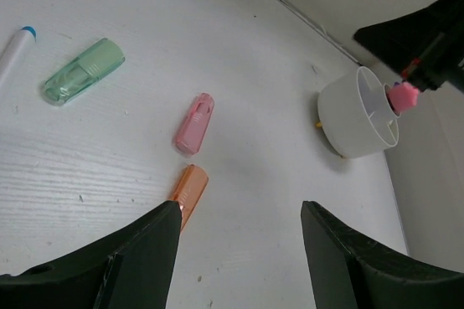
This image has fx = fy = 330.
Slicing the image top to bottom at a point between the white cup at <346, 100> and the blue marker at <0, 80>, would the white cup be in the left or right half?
right
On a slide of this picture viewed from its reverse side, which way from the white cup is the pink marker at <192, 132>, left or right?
right
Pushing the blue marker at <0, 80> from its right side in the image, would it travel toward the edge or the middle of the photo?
the edge
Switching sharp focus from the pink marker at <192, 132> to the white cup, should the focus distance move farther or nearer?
farther
